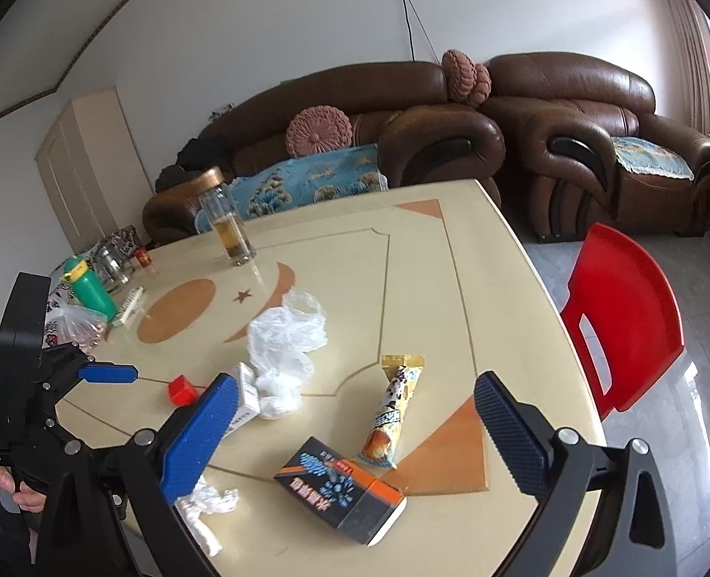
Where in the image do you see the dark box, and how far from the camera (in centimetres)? (340, 487), 18.1 cm
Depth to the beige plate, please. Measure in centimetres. Not in frame
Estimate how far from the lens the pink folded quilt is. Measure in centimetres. Not in the image
